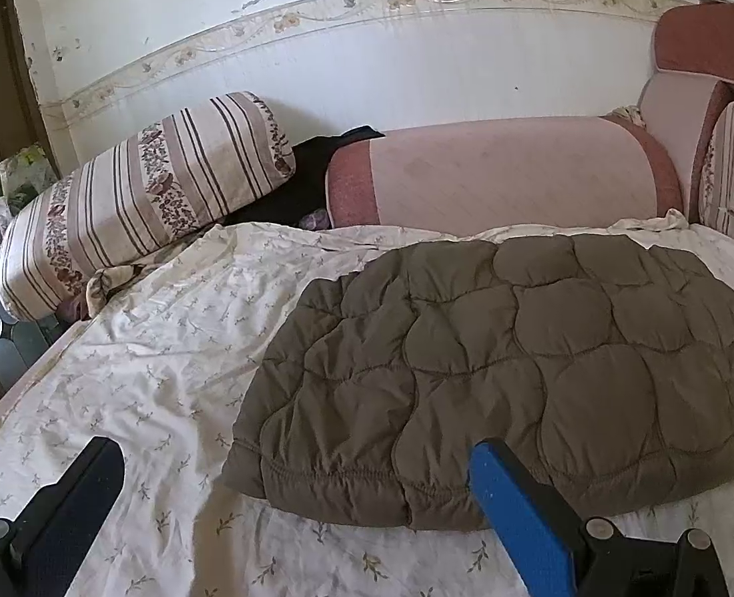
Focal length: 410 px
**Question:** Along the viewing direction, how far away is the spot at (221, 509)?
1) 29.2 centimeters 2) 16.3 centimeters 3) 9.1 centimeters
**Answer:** 1)

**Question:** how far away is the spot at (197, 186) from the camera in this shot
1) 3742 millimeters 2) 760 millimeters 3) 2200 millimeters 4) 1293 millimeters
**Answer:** 2)

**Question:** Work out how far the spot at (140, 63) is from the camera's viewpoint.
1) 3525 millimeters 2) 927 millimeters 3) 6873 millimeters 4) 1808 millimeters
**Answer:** 2)

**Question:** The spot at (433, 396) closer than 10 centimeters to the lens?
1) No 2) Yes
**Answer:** 1)

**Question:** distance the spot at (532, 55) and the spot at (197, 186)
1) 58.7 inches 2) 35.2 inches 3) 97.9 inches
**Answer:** 2)

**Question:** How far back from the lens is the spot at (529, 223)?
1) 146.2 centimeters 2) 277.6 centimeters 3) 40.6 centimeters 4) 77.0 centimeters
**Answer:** 4)

